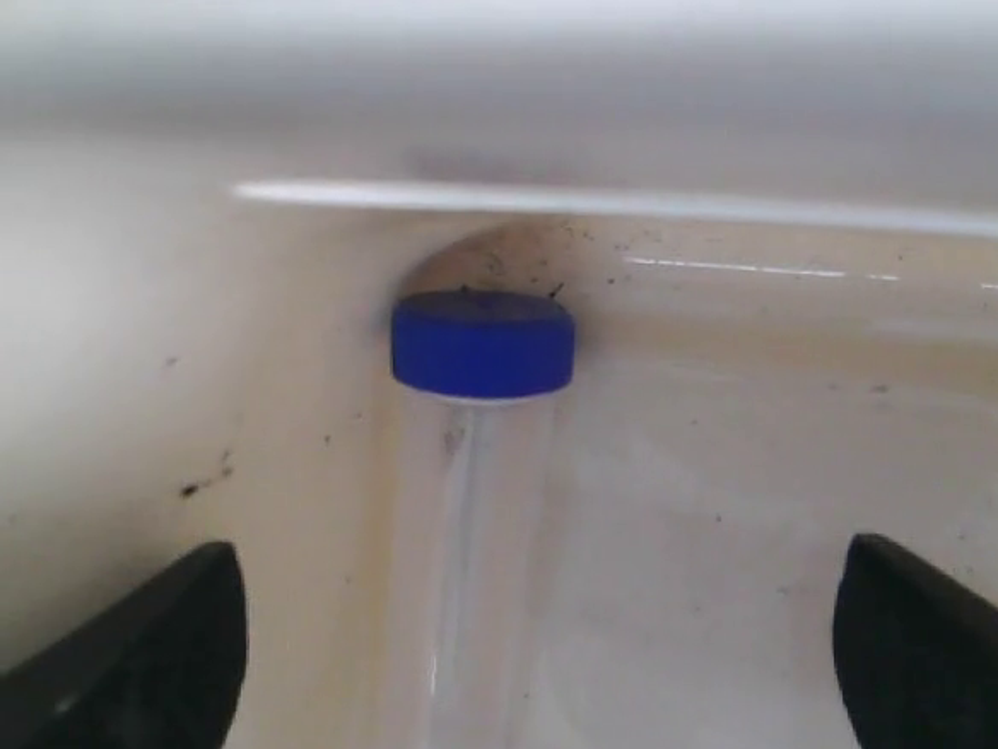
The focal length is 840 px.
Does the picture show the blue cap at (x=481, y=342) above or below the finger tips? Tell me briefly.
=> The blue cap at (x=481, y=342) appears above the finger tips in the picture.
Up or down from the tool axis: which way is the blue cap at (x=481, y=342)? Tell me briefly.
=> You'd move up.
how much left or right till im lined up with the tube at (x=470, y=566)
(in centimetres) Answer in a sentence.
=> The lateral move that lines the hand up with the tube at (x=470, y=566) is 1.4 centimetres left.
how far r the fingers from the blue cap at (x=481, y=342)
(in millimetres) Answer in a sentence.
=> Measured at the fingertips, my distance to the blue cap at (x=481, y=342) is 43 millimetres.
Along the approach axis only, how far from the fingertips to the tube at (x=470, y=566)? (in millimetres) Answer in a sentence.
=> Counting only the direction the gripper points, the tube at (x=470, y=566) is ahead of the jaw tips by 50 millimetres.
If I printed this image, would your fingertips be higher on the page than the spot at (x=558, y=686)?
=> Yes.
